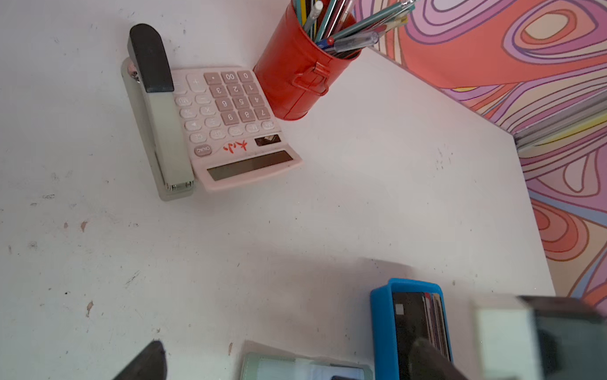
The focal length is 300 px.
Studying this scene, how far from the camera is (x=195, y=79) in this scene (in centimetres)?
32.1

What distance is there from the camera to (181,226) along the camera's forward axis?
28.4cm

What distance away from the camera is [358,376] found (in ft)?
1.082

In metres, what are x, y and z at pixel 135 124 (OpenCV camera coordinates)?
(-0.171, -0.062, 0.292)

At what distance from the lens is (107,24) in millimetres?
312

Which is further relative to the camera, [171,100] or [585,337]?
[171,100]

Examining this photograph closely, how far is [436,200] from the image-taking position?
0.516 m

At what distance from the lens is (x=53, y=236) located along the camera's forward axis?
0.230 meters

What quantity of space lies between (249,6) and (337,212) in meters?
0.311

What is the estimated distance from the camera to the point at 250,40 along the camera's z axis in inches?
16.32

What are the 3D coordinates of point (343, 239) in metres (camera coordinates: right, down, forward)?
(0.051, 0.059, 0.384)

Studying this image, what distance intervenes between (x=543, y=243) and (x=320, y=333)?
67.3 cm

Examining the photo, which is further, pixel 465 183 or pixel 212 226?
pixel 465 183

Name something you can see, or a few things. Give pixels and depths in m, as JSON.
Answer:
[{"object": "blue tray", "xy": [379, 324], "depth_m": 0.348}]

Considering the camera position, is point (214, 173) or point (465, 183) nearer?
point (214, 173)

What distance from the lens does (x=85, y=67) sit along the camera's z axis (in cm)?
28.5

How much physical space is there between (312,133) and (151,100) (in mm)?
217

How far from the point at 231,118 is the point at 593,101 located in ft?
2.681
